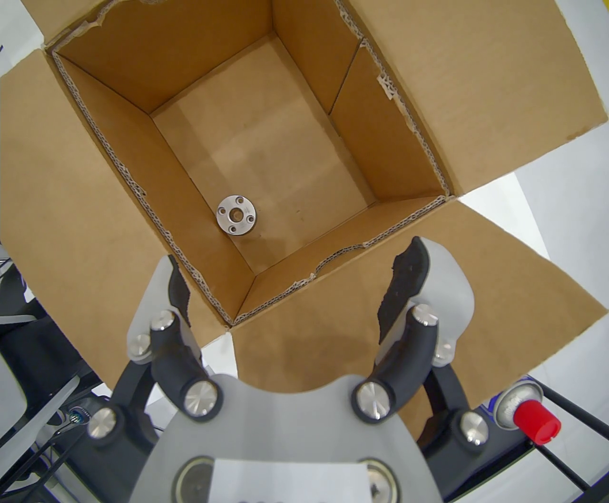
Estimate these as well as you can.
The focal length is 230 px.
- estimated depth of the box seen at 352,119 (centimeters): 27
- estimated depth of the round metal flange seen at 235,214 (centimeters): 33
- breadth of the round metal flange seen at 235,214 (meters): 0.06
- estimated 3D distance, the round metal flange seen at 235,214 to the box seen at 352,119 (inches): 8
